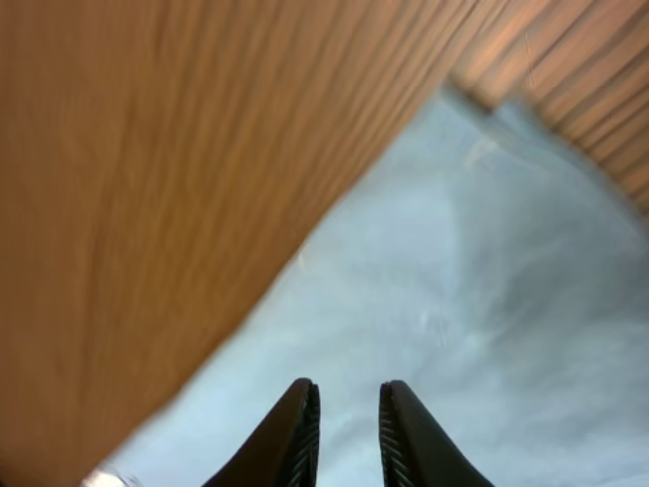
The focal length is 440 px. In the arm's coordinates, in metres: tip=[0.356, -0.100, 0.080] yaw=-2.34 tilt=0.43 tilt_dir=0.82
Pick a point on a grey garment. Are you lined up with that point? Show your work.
Grey garment: at (482, 284)
Spot straight below the gripper: (444, 246)
Error right in the image: about 0.015 m
Error up in the image: about -0.013 m
Image right, in the arm's axes = (cos(yaw), sin(yaw)) = (cos(-2.34), sin(-2.34)) = (-0.696, -0.718)
Image up, in the arm's axes = (-sin(yaw), cos(yaw)) = (0.718, -0.696)
Move = error right * image right + error up * image up = 0.015 * (-0.696, -0.718) + (-0.013) * (0.718, -0.696) = (-0.020, -0.002) m
Goal = tip + move = (0.356, -0.100) + (-0.020, -0.002) = (0.336, -0.102) m
Length of the move = sqrt((-0.020)^2 + (-0.002)^2) = 0.02010 m
Lined up (within 0.02 m)? 0.02010 >= 0.02, so no
